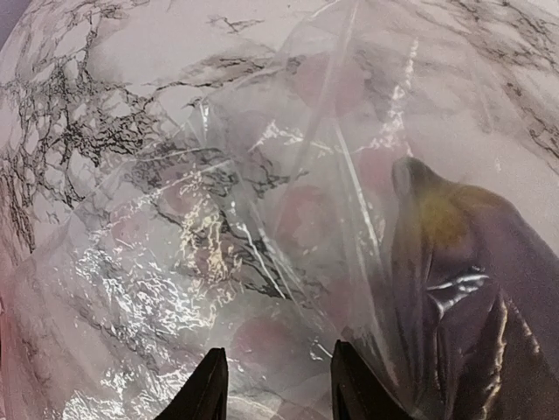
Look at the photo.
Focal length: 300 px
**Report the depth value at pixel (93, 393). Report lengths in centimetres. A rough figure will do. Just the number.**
14

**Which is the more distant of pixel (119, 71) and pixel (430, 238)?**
pixel (119, 71)

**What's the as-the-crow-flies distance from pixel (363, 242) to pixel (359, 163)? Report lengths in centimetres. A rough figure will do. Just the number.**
3

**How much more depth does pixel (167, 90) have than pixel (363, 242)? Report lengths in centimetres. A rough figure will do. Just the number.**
4

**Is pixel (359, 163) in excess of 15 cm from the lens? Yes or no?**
No.

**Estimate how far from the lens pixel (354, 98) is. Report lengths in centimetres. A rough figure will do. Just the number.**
12

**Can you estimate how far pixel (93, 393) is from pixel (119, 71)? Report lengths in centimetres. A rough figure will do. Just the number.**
21

